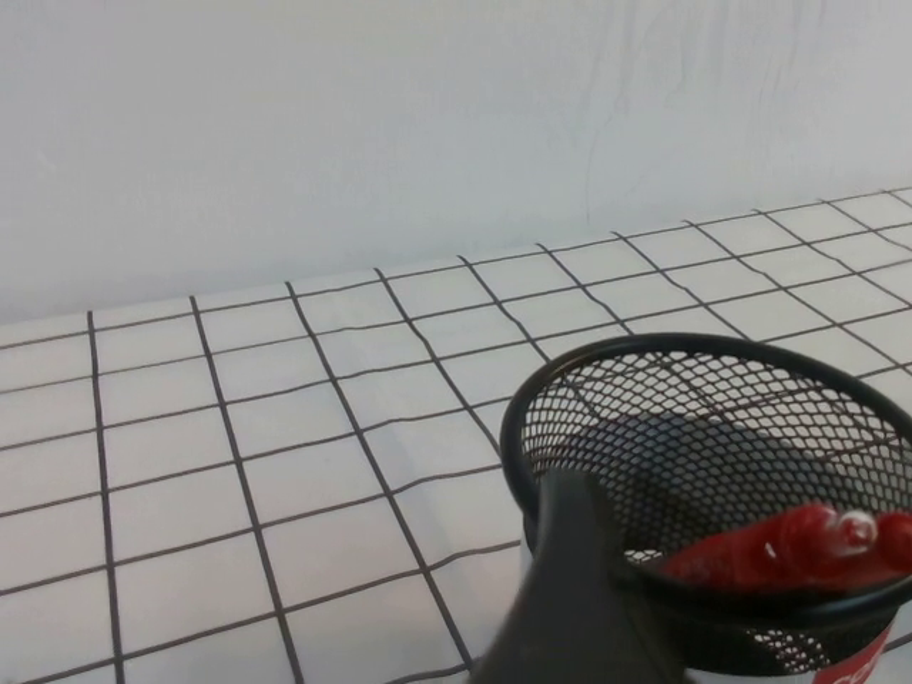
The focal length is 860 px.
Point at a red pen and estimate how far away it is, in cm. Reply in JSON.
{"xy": [800, 547], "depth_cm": 12.9}
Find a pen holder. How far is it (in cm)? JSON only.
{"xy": [707, 433], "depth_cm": 22.8}
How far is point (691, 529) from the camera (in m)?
0.245
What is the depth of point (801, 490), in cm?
21.8
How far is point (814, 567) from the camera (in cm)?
12.9
